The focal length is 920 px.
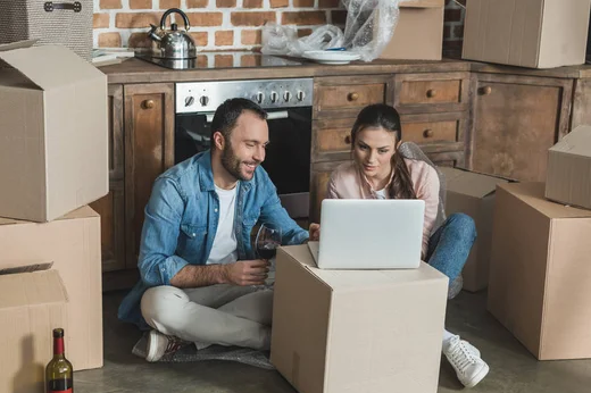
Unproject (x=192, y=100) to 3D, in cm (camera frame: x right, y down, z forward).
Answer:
(-38, -36, 340)

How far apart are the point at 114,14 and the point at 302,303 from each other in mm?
1753

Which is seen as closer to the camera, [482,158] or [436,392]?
[436,392]

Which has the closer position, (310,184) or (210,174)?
(210,174)

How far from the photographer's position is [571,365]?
296 centimetres

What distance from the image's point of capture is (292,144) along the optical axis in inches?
144

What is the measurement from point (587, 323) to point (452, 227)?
1.72 ft

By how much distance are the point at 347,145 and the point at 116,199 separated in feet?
3.26

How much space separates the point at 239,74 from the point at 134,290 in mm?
942

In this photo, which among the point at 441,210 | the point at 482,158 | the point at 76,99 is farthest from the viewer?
the point at 482,158

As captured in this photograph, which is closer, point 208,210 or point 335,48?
point 208,210

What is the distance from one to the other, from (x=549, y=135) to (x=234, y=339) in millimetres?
1776

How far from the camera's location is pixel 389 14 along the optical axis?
386 centimetres

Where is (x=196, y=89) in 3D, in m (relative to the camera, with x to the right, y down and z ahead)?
(-0.37, -0.40, 3.40)

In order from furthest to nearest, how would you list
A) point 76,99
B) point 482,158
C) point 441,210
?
point 482,158
point 441,210
point 76,99

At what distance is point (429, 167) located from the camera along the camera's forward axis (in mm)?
3130

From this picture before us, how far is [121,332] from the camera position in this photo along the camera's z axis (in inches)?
123

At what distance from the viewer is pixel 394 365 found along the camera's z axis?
2.58m

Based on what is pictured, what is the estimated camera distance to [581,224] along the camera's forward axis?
9.39 feet

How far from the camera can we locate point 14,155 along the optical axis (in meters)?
2.57

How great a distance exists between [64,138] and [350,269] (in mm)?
895

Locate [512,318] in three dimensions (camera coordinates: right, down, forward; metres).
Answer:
(0.75, 0.42, 3.17)

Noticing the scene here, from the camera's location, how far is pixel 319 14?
421cm
